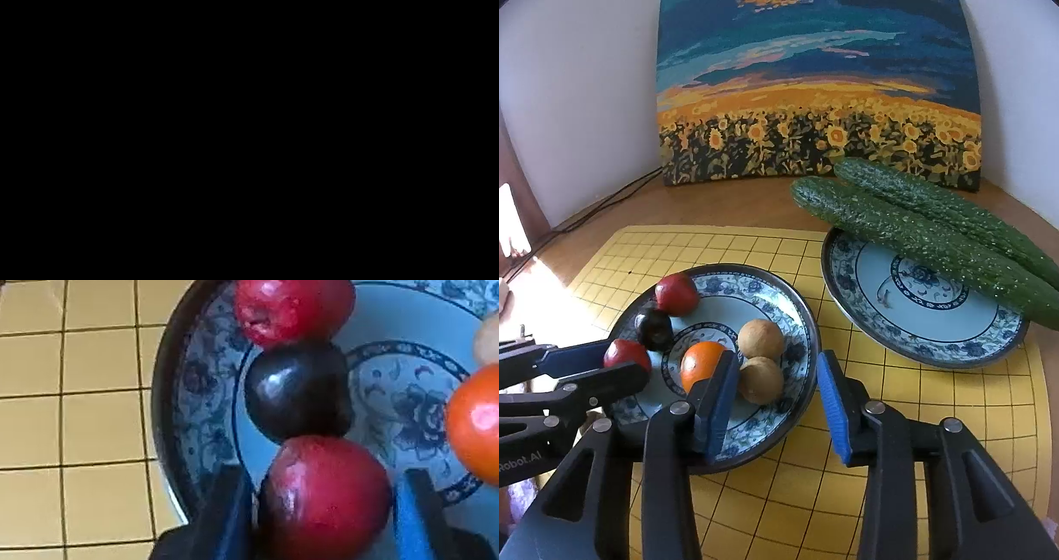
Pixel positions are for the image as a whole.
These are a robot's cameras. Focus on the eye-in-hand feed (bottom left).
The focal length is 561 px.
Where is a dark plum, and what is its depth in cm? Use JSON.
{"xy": [296, 388], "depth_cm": 13.2}
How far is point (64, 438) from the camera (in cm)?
14.0
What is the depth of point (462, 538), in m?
0.09
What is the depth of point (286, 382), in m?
0.13
